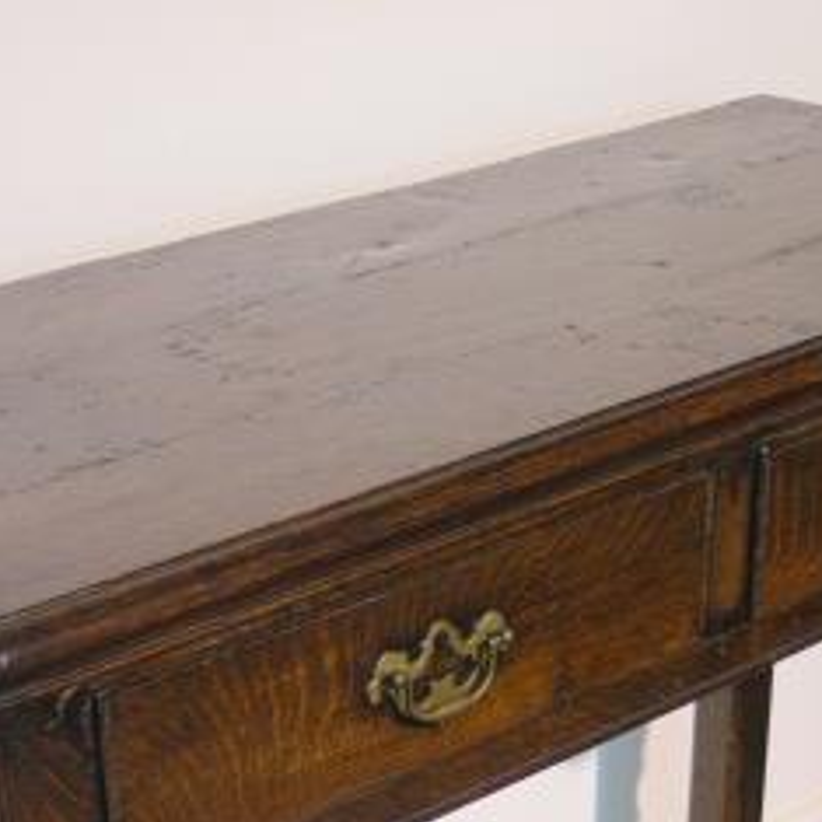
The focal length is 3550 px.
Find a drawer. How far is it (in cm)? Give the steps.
Location: (404, 659)
Edge pixels: (110, 820), (704, 540)
Size in pixels = sqrt((704 - 110)**2 + (820 - 540)**2) = 657 px
True size ~ 35.7 cm
Depth = focal length * true size / size in pixels = 3550 * 35.7 / 657 = 192.9 cm
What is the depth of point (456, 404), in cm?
196.8
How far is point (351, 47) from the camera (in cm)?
237.0
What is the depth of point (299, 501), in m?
1.854
